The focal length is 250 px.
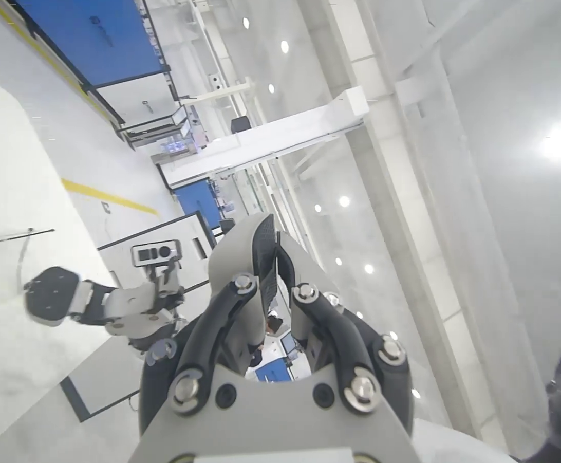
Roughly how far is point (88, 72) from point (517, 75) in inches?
147.22

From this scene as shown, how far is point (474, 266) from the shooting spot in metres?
2.625

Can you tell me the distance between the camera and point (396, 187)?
2892 mm

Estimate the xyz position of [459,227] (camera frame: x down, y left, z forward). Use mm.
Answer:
(-44, -2001, 2624)

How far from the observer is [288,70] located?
409.5cm

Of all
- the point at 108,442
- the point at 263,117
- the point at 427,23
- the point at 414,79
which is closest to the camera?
the point at 108,442

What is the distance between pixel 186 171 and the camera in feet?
13.332

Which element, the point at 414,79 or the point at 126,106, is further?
the point at 126,106

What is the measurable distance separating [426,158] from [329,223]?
89.95 inches

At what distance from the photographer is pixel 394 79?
8.841 feet

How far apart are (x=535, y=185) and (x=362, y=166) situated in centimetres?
199.8

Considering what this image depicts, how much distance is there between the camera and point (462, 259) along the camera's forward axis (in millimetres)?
2746

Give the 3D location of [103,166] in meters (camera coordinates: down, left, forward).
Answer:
(-0.625, 1.716, 2.176)

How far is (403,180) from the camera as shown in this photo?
291.0cm

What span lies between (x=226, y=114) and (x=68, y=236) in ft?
17.490

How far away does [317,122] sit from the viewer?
3.465 meters

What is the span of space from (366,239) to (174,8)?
19.395 ft

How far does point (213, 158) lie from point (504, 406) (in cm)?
525.7

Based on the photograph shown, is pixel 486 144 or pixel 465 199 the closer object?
pixel 486 144

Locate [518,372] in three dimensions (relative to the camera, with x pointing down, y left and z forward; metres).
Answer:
(1.569, -2.664, 2.543)

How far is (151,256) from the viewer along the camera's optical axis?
0.353m

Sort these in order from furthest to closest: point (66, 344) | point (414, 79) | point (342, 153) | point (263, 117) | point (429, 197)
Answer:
point (263, 117) > point (342, 153) > point (429, 197) > point (414, 79) > point (66, 344)

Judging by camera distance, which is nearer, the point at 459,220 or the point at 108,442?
the point at 108,442
